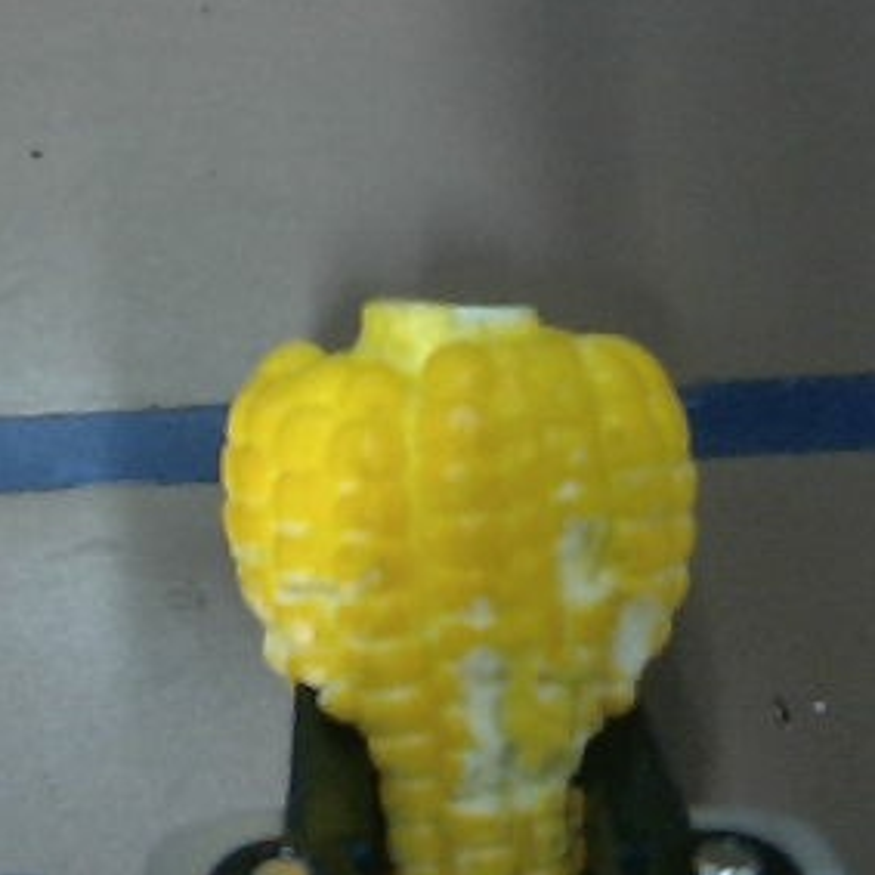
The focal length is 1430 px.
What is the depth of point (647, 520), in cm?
14.6
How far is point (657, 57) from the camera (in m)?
0.188
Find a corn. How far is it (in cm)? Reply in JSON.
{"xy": [459, 496], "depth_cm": 14.0}
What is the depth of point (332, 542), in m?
0.142
